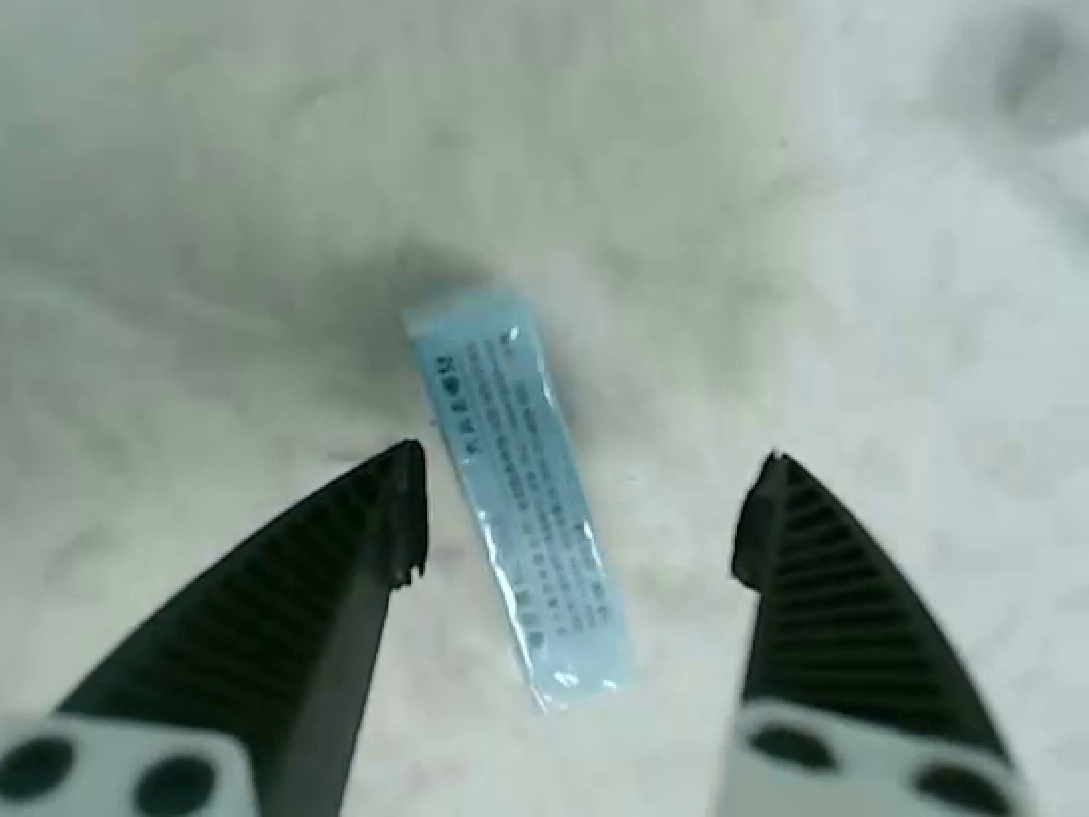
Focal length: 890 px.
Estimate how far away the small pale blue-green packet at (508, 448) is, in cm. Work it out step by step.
Physical span ~ 7.1 cm
Edges: (462, 293), (584, 698)
Span in pixels = sqrt((584 - 462)**2 + (698 - 293)**2) = 423 px
Distance = focal length * physical span / span in pixels = 890 * 7.1 / 423 = 14.9 cm
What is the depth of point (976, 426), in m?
0.153
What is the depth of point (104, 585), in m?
0.144
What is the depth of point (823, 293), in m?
0.145
